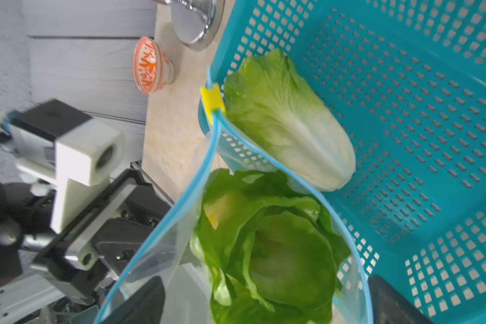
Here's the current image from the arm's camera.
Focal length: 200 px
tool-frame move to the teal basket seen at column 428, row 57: 17 centimeters to the right, 8 centimeters up, 18 centimeters forward
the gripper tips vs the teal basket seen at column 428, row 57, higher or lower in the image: lower
